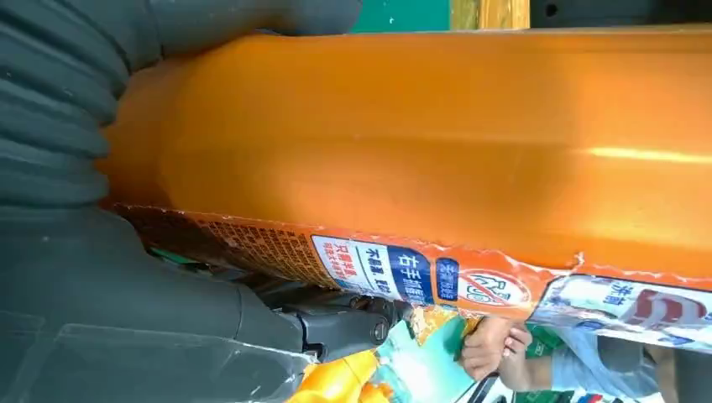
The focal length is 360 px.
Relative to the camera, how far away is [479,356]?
60.9 cm

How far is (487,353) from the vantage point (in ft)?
1.99
